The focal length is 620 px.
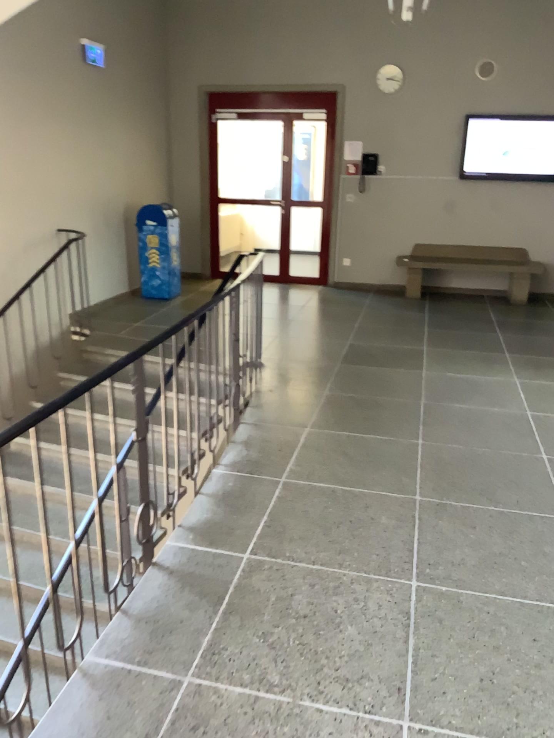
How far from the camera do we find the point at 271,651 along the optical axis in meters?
2.08

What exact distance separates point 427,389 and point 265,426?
1374 mm

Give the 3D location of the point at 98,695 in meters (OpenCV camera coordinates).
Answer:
(-0.55, 1.03, 1.91)

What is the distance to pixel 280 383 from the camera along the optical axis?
4.66 m

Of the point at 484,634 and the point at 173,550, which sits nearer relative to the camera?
the point at 484,634

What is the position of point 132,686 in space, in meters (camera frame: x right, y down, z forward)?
(-0.45, 1.03, 1.95)

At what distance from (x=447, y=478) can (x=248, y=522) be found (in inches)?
43.8

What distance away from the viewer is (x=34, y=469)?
2.72m

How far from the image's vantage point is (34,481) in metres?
2.81

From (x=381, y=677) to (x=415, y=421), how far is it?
7.11 ft

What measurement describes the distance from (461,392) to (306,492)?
6.24ft

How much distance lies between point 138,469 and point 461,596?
1.41m

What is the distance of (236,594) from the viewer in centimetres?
236

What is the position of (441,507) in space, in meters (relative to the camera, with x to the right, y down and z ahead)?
(0.80, 0.71, 2.98)

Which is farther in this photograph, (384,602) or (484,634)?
(384,602)

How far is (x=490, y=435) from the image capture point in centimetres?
379

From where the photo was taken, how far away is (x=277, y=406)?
4.21m

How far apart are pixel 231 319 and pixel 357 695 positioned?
254 centimetres

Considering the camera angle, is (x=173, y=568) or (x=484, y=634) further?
(x=173, y=568)

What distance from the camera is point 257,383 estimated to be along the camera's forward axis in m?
4.66

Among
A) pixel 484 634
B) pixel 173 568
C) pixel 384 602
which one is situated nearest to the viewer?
pixel 484 634

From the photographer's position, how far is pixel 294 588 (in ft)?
7.87

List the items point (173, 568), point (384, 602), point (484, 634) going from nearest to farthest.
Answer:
point (484, 634), point (384, 602), point (173, 568)
